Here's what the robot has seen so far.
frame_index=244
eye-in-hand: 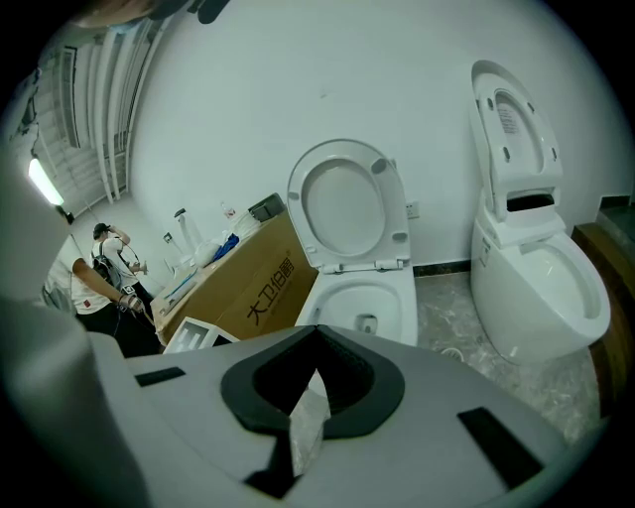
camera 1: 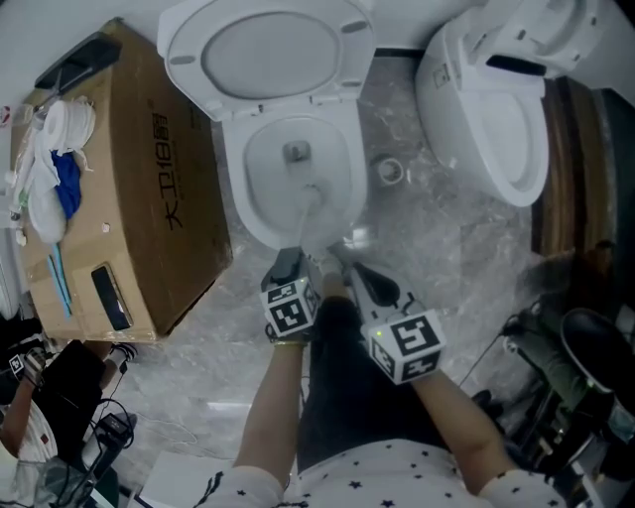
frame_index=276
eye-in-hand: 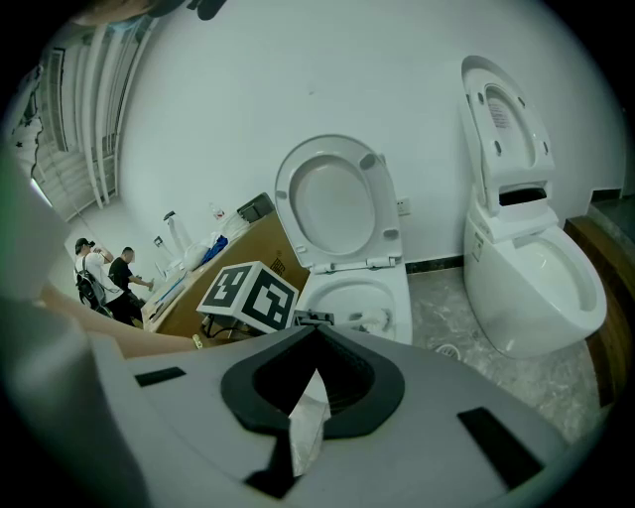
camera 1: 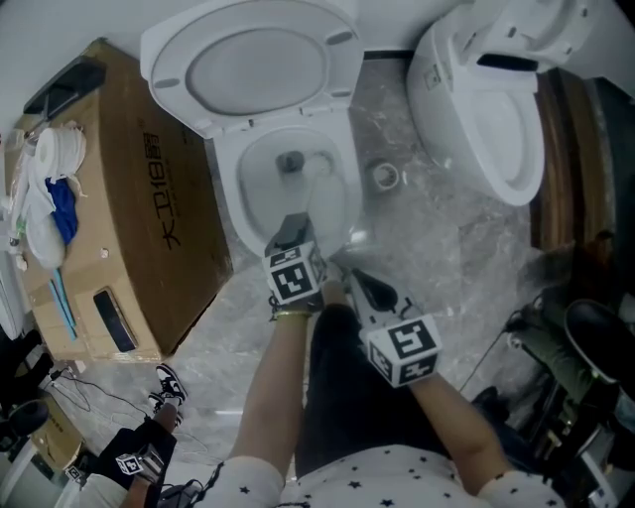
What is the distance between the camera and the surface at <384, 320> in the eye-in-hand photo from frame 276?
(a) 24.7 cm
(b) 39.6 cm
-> (b)
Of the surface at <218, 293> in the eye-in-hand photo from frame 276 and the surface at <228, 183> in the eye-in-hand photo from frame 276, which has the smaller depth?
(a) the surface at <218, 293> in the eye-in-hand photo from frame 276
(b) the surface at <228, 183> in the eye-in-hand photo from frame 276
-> (a)
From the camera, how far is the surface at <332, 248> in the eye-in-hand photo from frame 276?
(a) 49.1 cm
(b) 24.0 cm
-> (a)
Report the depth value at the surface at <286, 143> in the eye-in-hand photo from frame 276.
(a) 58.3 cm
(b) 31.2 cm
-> (a)
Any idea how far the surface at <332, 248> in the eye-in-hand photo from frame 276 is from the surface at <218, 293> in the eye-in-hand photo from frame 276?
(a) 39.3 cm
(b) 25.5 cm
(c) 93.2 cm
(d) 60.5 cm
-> (a)
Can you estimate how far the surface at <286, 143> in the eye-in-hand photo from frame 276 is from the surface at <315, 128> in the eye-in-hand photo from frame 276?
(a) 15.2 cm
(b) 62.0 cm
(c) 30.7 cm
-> (a)
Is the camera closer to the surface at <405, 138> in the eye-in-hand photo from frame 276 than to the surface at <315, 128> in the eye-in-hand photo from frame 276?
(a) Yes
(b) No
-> (a)
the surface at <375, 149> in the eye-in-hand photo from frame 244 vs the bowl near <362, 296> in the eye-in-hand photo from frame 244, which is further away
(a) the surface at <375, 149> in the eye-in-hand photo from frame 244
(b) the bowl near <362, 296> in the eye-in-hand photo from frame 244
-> (b)
